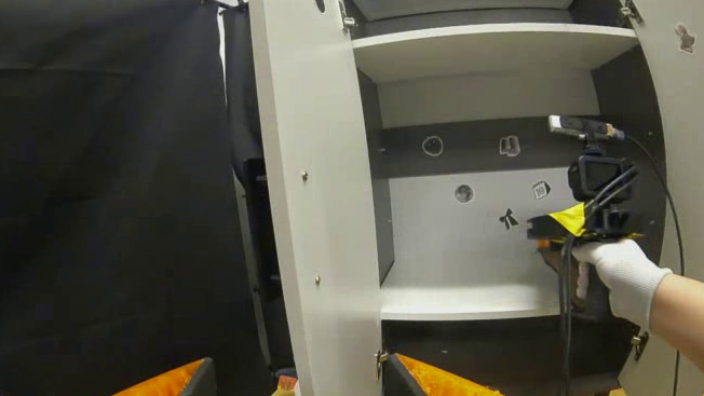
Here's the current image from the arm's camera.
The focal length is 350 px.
does the black cloth wall at 21,176 exceed 20 centimetres in distance from the camera -> Yes
Distance of pixel 393,209 relative to the black cloth wall at 21,176, in cm? No need to be exact. Say it as you would aloud. -> Eighty-four centimetres
Estimate how far pixel 168,205 lies from pixel 52,134 in the physical scene. Give it in cm. No need to be exact. Say it as you would aloud. -> Forty centimetres
Give an estimate of the distance between pixel 105,277 and pixel 25,235. Give it in cm. No need to be exact. Say it as you would aloud. -> Twenty-five centimetres
